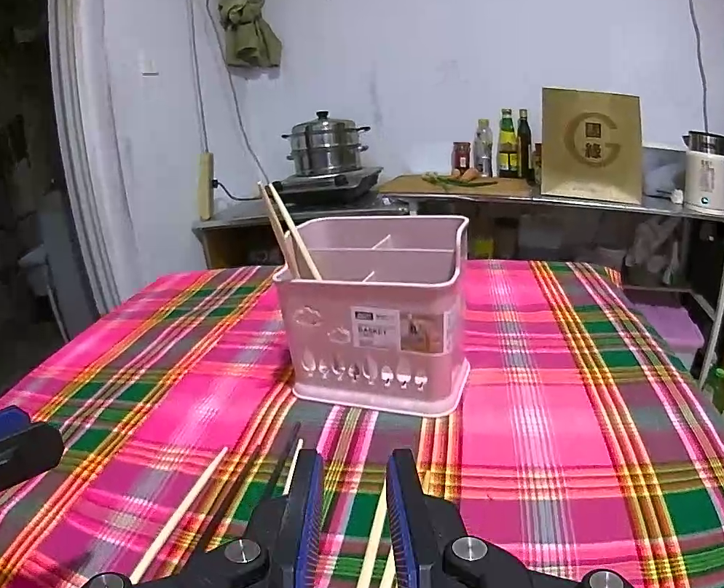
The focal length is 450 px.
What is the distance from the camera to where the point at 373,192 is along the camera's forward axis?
4.949 ft

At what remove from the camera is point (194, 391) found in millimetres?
406

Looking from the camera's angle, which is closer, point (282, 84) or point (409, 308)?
point (409, 308)

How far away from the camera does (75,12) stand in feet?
3.103

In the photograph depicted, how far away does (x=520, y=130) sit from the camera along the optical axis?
1470 millimetres

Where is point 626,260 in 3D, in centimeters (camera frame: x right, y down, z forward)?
(94.1, -14.6, 140.2)

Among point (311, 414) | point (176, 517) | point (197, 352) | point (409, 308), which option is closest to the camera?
point (176, 517)

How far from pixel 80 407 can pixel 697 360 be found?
1.621 m

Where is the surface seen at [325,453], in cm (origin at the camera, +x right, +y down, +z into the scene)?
(-2.6, 11.6, 31.3)

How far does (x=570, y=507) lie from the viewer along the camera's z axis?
0.772 ft

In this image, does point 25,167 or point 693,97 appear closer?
point 693,97

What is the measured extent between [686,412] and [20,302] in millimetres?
3497

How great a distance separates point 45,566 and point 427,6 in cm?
182.8

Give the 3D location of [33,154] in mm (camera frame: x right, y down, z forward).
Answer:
(-2105, -988, 2243)

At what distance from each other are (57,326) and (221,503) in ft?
8.920

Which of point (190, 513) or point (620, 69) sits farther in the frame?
point (620, 69)

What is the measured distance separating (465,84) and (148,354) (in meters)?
1.467

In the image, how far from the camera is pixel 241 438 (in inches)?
13.29

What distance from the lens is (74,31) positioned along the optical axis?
96.9cm

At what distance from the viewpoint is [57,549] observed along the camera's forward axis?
0.220 m

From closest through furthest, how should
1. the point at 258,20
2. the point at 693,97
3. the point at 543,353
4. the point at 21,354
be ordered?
the point at 543,353
the point at 693,97
the point at 258,20
the point at 21,354

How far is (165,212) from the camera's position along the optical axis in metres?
1.334

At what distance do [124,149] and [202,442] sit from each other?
114.0 cm
